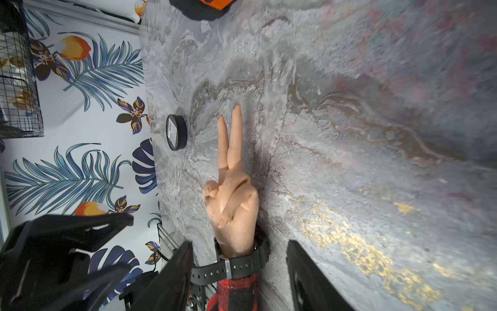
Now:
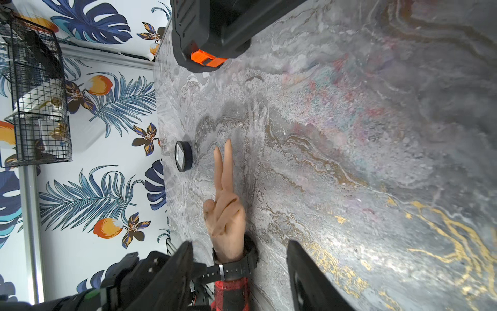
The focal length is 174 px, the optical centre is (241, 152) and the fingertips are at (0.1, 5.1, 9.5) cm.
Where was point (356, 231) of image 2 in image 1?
[430, 223]
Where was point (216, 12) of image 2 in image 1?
out of view
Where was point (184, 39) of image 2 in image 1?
out of view
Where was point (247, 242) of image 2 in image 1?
[257, 232]
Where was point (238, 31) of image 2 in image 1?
out of view
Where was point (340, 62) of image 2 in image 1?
out of view
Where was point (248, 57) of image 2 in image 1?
out of view
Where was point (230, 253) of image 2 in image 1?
[239, 246]
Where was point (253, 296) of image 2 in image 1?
[261, 292]
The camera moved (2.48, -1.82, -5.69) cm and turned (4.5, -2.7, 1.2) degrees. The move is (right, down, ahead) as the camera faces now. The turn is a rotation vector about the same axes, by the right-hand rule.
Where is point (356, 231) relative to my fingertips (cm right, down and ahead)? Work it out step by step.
Same point in image 1: (430, 223)
Lens distortion: small
With the camera's turn undone = (430, 223) rotated by (-4.5, 2.7, -1.2) degrees = (458, 240)
Disparity in x = 458 - 356 = 102 px
Pixels from centre = 458 - 241 = 217 px
Depth = (focal length · move right - pixels from centre · move ahead) / disparity = (174 · 2.48 - 217 · (-5.69)) / 102 = (431.52 - (-1234.73)) / 102 = 1666.25 / 102 = 16.3 cm
Right of the camera ≈ 10.9 cm
Down from the camera ≈ 6.9 cm
From the fingertips = (right, down, depth) - fingertips = (10.9, 6.9, 16.3) - (0.1, 5.1, 9.5) = (10.8, 1.8, 6.8) cm
Would closing now pinch that exact spot? no
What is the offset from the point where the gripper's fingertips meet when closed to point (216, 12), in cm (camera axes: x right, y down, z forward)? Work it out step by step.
Same point in image 1: out of view, so can't triangulate
Depth ≈ 20.4 cm
Right of the camera ≈ -2.8 cm
Down from the camera ≈ -15.3 cm
From the fingertips = (right, down, depth) - fingertips = (-2.8, -15.3, 20.4) - (0.1, 5.1, 9.5) = (-2.9, -20.4, 10.9) cm
Would closing now pinch that exact spot? no
